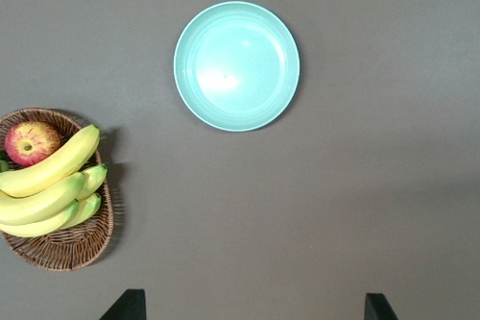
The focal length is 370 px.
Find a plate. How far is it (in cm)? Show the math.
Pixel: (236, 59)
Opposite edges: (236, 1), (236, 131)
Span in pixels = 131 − 1 = 130 px
Actual span ≈ 19.9 cm
Depth = focal length × actual span ÷ span in pixels = 370 × 19.9 ÷ 130 = 56.6 cm
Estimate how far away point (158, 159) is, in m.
0.637
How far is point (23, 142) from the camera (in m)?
0.566
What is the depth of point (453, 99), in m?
0.611
